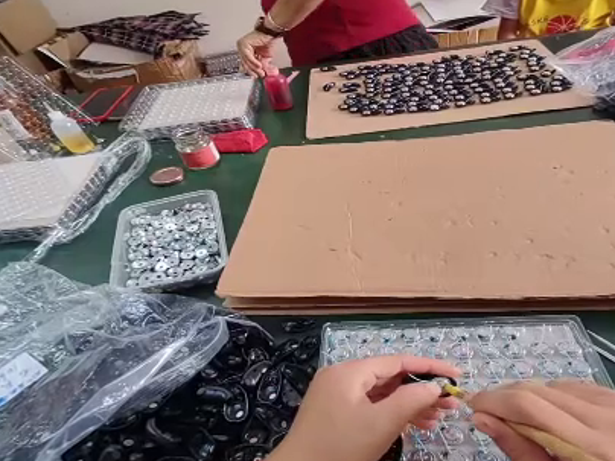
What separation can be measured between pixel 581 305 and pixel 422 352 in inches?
5.21

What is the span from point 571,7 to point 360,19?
592 millimetres

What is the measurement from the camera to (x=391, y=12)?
911 millimetres

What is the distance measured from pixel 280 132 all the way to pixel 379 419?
2.004ft

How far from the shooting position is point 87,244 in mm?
575

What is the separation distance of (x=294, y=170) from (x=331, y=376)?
0.356 meters

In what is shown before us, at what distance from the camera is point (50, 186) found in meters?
0.647

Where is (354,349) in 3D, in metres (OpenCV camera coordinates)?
(0.036, 0.123, 0.372)

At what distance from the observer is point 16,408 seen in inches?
13.59

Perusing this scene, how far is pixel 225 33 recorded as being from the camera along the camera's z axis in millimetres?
2021

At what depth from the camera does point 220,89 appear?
80.8 cm

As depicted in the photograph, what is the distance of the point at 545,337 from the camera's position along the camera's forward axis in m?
0.350

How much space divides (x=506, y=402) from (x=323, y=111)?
0.636 m

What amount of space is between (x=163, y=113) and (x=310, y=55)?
1.240ft

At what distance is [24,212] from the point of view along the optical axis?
60.6 centimetres

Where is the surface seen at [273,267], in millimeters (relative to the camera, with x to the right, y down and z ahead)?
(-32, 45, 442)

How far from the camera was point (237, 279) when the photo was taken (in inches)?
16.97

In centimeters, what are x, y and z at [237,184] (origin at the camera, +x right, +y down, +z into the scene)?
(-10.2, -9.0, 68.5)
